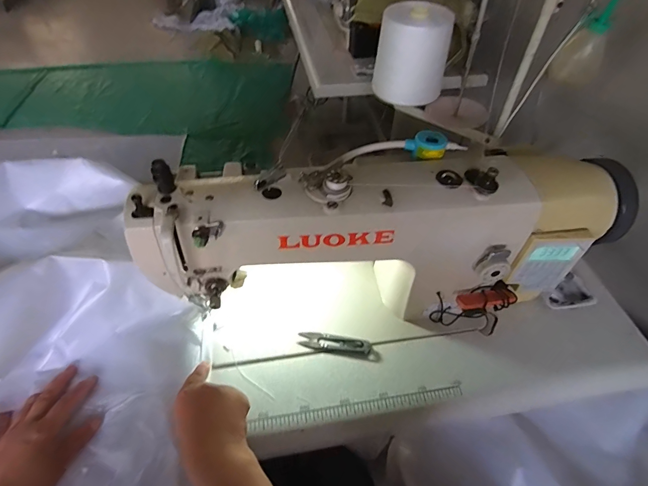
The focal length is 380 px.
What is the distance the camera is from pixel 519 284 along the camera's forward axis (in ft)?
1.67

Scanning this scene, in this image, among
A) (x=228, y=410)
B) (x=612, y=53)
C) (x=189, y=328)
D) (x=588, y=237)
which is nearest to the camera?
(x=228, y=410)

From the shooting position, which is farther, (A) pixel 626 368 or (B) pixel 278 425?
(A) pixel 626 368

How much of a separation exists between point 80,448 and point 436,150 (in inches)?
21.37

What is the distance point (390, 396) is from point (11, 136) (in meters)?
2.58

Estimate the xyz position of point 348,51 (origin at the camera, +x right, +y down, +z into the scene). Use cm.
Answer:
(7.8, -60.3, 118.0)

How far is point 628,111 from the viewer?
2.645 ft

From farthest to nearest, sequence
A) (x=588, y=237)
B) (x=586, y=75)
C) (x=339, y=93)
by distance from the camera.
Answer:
1. (x=339, y=93)
2. (x=586, y=75)
3. (x=588, y=237)

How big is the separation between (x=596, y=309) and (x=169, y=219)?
2.113ft

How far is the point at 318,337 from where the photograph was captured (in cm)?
53.2

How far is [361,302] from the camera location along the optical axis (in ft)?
1.91

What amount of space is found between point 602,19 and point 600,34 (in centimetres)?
2.3

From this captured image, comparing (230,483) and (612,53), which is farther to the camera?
(612,53)

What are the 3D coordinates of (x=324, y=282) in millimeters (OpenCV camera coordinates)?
(2, 63, 595)

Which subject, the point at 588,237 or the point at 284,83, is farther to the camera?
the point at 284,83

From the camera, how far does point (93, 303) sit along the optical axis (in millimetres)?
487

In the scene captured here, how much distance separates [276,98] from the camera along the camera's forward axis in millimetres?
2553

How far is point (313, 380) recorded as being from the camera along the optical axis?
0.49 metres

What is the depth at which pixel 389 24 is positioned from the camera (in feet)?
2.41

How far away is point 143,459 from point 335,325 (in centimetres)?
28.3

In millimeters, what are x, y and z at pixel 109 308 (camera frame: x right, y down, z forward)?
(-281, 85, 499)

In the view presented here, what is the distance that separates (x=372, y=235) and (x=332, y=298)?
19.7 cm

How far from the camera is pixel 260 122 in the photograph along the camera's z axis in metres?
2.61
